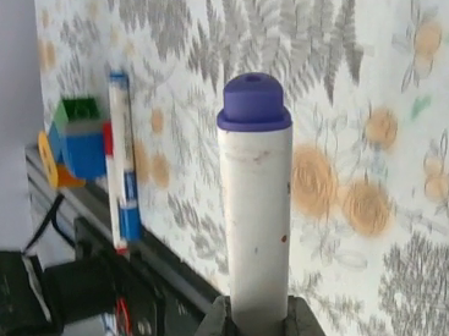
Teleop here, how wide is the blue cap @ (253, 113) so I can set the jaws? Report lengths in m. 0.010 m
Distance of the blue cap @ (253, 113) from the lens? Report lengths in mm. 90 mm
